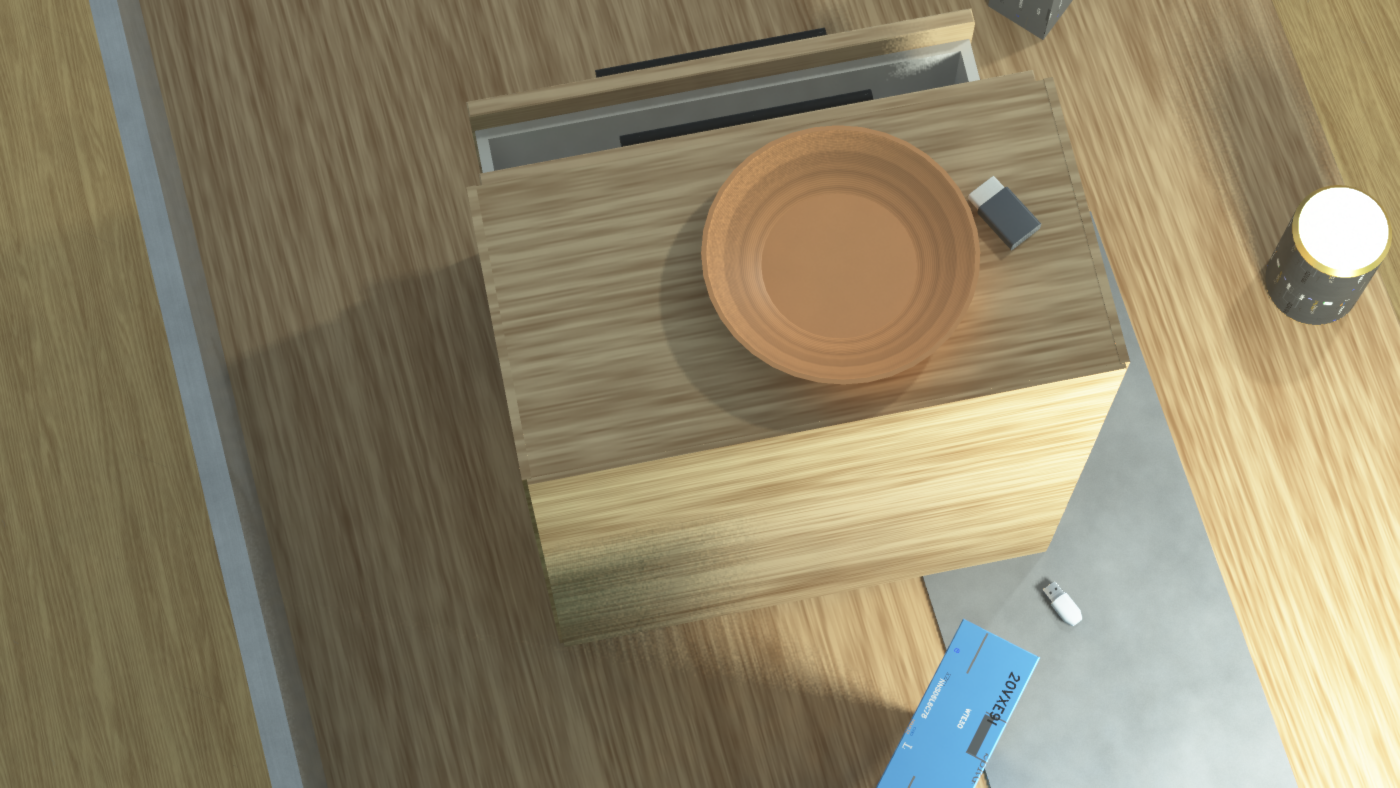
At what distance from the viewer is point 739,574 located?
188.0 cm

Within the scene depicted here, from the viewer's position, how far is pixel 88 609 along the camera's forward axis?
2727 millimetres

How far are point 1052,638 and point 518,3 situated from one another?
67.0 cm

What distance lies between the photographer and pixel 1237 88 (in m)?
2.125

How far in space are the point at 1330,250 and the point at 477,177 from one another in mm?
662

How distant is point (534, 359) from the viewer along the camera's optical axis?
161.1cm

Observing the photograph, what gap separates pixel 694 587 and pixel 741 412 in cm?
31.7

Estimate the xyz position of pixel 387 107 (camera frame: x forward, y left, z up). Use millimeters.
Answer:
(2123, 250, 230)

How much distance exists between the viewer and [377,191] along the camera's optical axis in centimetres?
209.9

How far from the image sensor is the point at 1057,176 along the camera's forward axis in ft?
5.408

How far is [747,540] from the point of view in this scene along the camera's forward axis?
70.85 inches

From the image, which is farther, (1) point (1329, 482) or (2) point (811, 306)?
(1) point (1329, 482)

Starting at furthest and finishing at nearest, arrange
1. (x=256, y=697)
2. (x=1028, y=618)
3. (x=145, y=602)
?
(x=145, y=602) → (x=1028, y=618) → (x=256, y=697)

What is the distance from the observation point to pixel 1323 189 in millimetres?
1978

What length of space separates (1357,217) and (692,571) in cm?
56.9

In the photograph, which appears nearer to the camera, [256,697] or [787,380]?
[787,380]

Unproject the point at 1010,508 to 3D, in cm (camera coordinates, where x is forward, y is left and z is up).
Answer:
(186.0, -21.8, -8.0)
